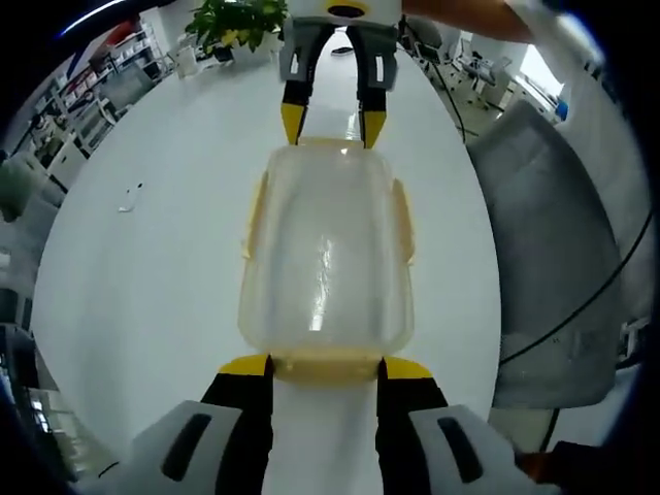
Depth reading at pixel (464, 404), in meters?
0.167
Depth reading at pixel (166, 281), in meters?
0.221
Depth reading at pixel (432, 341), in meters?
0.198
